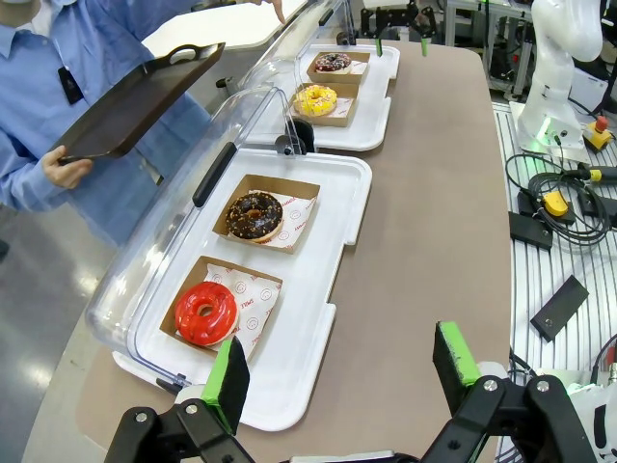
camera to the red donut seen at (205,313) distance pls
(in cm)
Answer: I'd estimate 46.3 centimeters.
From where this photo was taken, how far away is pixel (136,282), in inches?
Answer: Pixel (136,282) sits about 12.4 inches away.
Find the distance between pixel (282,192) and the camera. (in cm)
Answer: Pixel (282,192) sits about 59.6 centimeters away.
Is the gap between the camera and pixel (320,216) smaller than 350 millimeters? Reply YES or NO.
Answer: NO
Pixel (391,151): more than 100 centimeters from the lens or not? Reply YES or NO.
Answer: NO
